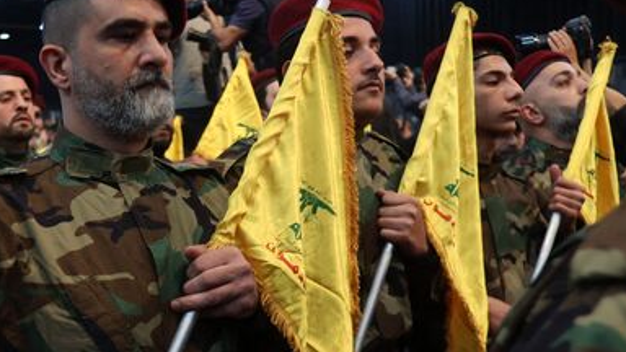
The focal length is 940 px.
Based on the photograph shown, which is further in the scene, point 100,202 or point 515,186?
point 515,186

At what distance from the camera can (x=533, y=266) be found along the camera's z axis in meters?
3.90

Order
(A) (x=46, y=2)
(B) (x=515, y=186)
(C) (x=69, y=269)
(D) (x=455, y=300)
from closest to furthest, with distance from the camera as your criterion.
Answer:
(C) (x=69, y=269)
(A) (x=46, y=2)
(D) (x=455, y=300)
(B) (x=515, y=186)

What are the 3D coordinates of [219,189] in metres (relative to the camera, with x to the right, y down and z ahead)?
(-0.25, 0.04, 2.47)

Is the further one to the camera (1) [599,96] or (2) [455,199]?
(1) [599,96]

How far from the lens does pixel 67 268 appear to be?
1.95 m

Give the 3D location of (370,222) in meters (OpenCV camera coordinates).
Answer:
(0.18, 0.15, 3.06)

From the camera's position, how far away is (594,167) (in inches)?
156

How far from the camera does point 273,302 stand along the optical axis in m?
2.25

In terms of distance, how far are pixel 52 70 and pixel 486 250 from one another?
199 cm

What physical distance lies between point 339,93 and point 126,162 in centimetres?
72

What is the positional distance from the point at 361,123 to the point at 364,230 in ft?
1.41

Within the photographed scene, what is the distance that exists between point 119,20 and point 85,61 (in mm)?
126

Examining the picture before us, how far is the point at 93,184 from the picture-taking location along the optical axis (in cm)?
214

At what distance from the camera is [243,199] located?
2290mm

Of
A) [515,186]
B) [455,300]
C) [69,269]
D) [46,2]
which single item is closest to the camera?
[69,269]

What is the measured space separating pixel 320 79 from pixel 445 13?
1218 cm

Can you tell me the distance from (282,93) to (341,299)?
22.7 inches

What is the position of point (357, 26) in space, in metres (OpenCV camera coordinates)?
(0.15, -0.50, 3.22)

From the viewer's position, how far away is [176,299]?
2049mm

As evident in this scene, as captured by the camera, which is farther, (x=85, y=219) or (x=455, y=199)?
(x=455, y=199)

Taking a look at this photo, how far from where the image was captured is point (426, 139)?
324 centimetres

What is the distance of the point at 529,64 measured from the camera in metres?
4.68
